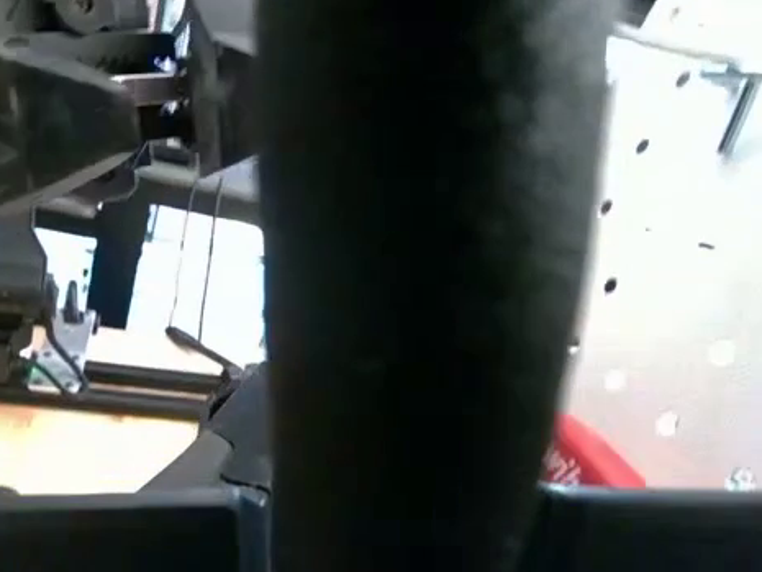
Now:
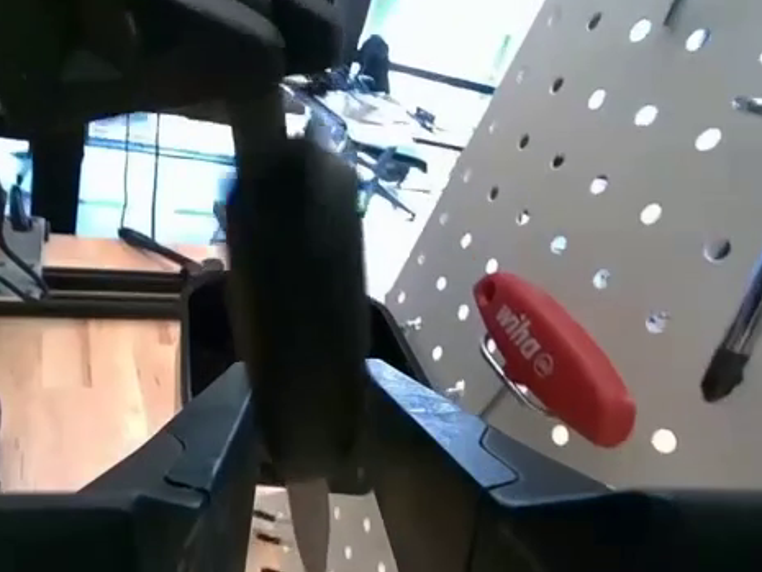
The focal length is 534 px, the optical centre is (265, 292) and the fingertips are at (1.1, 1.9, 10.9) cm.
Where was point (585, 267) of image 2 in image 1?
[647, 408]
